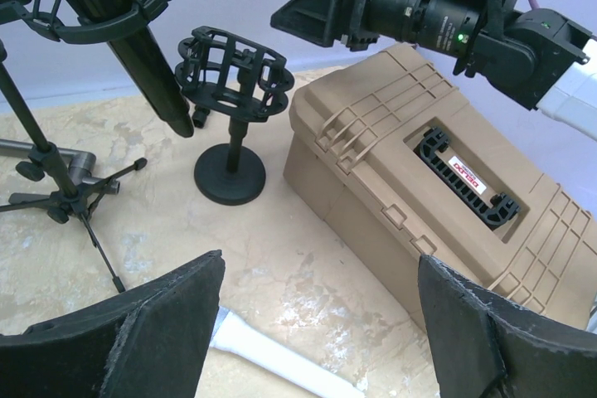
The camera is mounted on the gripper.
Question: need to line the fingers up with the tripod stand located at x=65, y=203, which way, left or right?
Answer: left

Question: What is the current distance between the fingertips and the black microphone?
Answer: around 9.2 in

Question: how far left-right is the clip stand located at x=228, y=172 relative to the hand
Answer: left: 6.5 in

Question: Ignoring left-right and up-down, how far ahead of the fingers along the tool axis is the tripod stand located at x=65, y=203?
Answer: around 7.8 in

